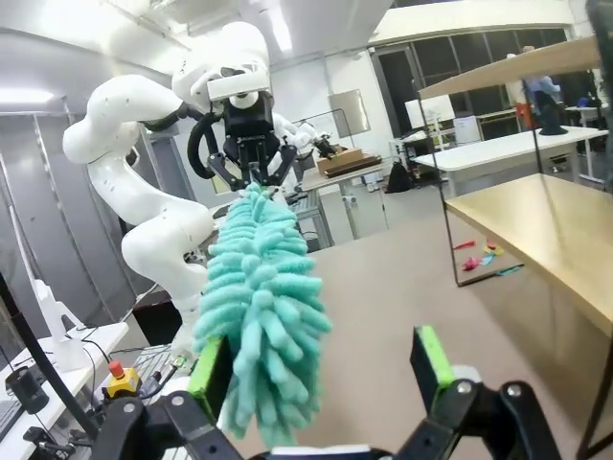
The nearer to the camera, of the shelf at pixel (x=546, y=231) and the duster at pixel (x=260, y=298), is the duster.
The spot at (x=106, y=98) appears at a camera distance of 623 mm.
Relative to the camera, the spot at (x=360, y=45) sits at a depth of 5423 mm.
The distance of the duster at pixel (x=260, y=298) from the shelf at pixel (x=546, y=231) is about 331 mm.
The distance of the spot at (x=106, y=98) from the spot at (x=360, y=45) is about 5898 mm.
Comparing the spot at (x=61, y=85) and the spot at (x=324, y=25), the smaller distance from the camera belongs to the spot at (x=61, y=85).
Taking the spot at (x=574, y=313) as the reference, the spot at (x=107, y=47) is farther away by 1956 mm.
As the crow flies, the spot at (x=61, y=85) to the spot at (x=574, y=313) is 4007 mm.
